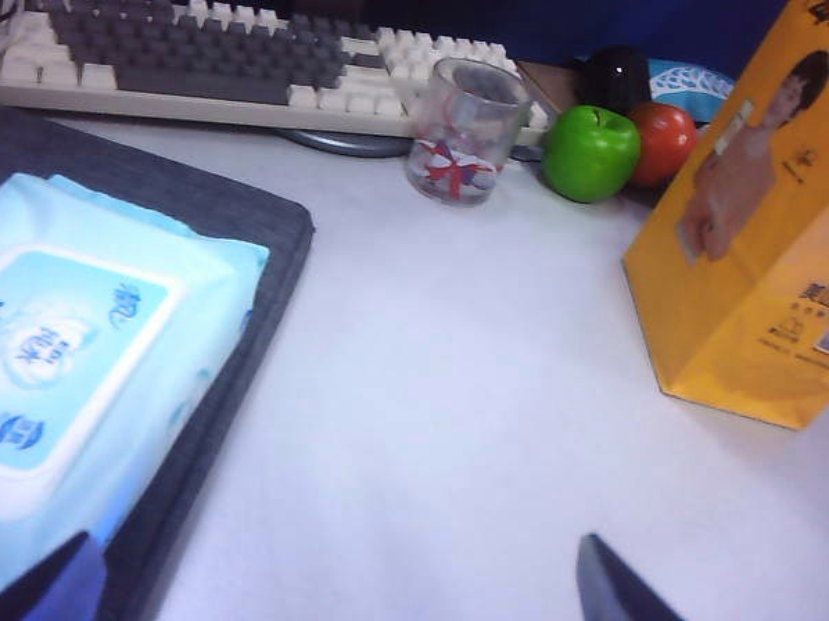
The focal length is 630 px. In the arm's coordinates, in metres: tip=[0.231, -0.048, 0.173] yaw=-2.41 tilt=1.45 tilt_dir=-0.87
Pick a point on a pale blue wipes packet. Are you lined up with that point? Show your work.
Pale blue wipes packet: at (97, 316)
Spot straight below the gripper: below the picture
Gap right in the picture ≈ -0.087 m
Gap up in the picture ≈ 0.126 m
Picture right, in the arm's axes = (cos(yaw), sin(yaw)) = (cos(-2.41), sin(-2.41)) = (-0.744, -0.668)
Picture up, in the arm's axes = (-sin(yaw), cos(yaw)) = (0.668, -0.744)
Move = gap right × picture right + gap up × picture up = -0.087 × (-0.744, -0.668) + 0.126 × (0.668, -0.744) = (0.149, -0.036) m
New position = tip + move = (0.231, -0.048) + (0.149, -0.036) = (0.380, -0.084) m
Distance to move = √(0.149² + (-0.036)²) = 0.153 m
Lined up (within 0.02 m)? 0.153 ≥ 0.02, so no
